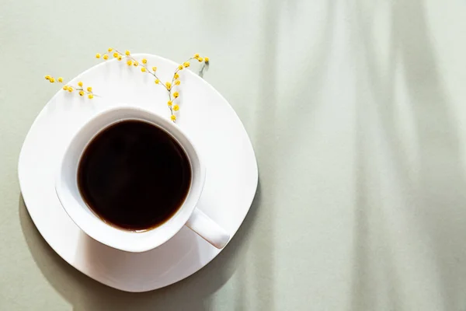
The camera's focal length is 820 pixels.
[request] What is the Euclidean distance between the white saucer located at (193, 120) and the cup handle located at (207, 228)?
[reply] roughly 7.9 cm
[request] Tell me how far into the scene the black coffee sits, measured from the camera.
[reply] roughly 51.0 cm
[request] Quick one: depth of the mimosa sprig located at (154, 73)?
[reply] roughly 52.1 cm
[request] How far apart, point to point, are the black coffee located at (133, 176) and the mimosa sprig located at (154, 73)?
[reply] roughly 6.7 cm
